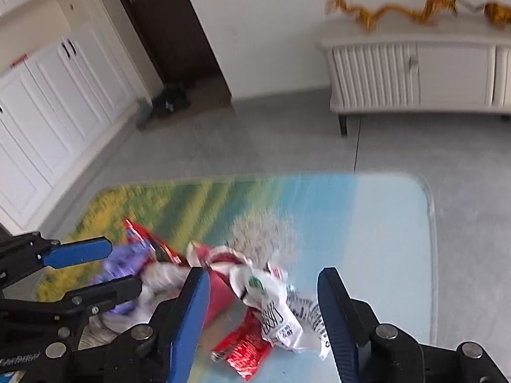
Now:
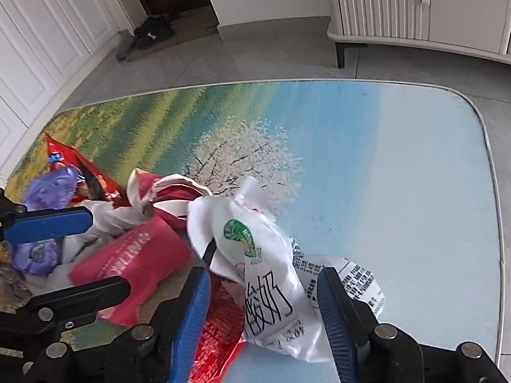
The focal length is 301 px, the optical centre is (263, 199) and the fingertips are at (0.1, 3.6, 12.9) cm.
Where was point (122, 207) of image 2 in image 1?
[183, 267]
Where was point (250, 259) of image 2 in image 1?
[263, 296]
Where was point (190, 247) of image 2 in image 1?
[233, 294]
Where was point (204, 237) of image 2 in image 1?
[239, 286]
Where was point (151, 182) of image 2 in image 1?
[205, 251]
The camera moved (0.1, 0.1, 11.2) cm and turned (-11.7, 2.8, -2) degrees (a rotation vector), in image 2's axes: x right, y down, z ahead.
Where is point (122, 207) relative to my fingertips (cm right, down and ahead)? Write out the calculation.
Same point in image 1: (183, 267)
Lens distortion: too large to triangulate
Depth ≈ 21.0 cm
Right of the camera ≈ -10.7 cm
Down from the camera ≈ 0.5 cm
Offset = (right, down, depth) - fingertips = (-10.7, 0.5, 21.0) - (0.1, 3.6, 12.9) = (-10.8, -3.1, 8.1) cm
Between the fingers? no
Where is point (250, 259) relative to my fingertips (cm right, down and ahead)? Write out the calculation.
Same point in image 1: (263, 296)
Lens distortion: too large to triangulate
Depth ≈ 12.2 cm
Right of the camera = (x - centre x) · depth / focal length = (250 - 263) · 12.2 / 301 = -0.5 cm
Down from the camera = (y - centre y) · depth / focal length = (259 - 199) · 12.2 / 301 = 2.4 cm
Offset = (right, down, depth) - fingertips = (-0.5, 2.4, 12.2) - (0.1, 3.6, 12.9) = (-0.6, -1.2, -0.7) cm
Between the fingers? maybe
